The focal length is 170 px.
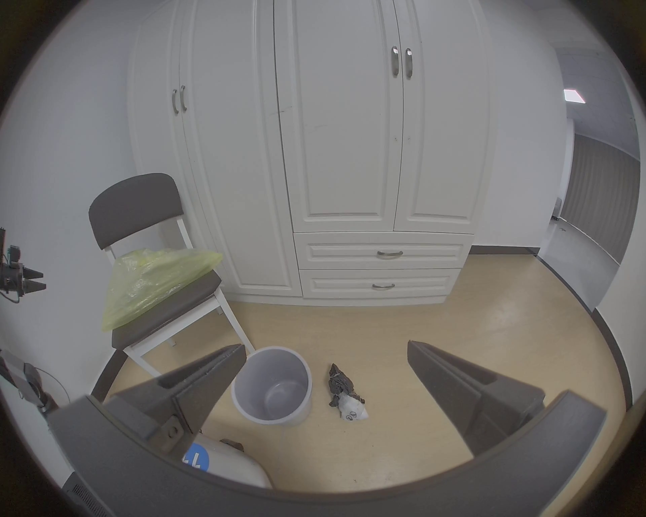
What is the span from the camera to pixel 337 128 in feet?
1.56

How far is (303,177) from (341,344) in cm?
70.5

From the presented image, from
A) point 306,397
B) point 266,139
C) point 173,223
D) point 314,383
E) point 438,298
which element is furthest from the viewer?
point 438,298

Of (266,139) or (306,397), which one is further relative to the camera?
(266,139)

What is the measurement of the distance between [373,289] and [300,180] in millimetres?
592

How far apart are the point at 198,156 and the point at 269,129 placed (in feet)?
1.02

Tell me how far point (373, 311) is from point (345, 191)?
0.62 m

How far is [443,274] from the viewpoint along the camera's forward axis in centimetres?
75.1

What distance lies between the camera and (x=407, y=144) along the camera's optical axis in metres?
0.48

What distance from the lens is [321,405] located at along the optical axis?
0.52 meters

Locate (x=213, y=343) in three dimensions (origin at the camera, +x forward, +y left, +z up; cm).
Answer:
(73.6, 55.0, -42.7)

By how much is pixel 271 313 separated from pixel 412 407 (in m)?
0.79

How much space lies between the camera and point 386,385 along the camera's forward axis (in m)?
0.56

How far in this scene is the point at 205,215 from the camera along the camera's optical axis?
67.3 centimetres

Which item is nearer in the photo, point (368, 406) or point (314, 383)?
point (368, 406)

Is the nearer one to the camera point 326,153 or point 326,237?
point 326,153

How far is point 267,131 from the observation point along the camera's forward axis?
48.8cm

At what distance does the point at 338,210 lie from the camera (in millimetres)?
631

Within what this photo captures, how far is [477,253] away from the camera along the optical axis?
1262 mm

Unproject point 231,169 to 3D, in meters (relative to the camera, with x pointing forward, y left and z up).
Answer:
(0.562, 0.341, 0.334)

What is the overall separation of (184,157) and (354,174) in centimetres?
68.4

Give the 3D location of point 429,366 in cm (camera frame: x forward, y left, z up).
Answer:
(6.8, -5.2, -5.1)

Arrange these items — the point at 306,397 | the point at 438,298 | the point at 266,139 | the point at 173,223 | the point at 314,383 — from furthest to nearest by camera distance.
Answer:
the point at 438,298, the point at 173,223, the point at 314,383, the point at 266,139, the point at 306,397
